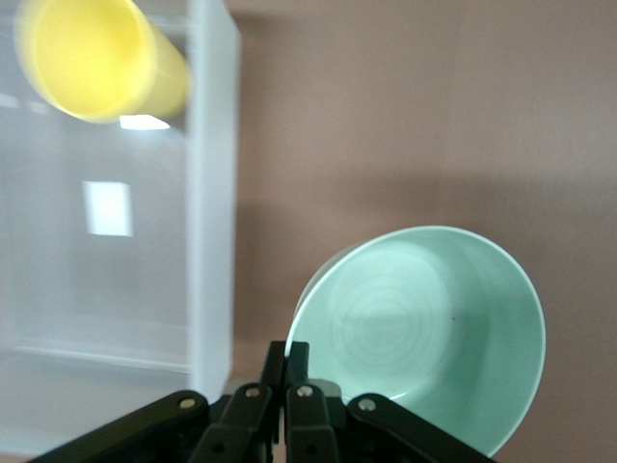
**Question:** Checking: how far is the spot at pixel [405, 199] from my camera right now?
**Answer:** 29.8 cm

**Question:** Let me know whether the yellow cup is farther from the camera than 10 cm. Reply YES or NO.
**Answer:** YES

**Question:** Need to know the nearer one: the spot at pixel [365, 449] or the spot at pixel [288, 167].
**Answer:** The spot at pixel [365, 449]

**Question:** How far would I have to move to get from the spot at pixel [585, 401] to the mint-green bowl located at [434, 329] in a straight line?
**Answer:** 21.8 cm

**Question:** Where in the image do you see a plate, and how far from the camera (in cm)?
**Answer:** Not in frame

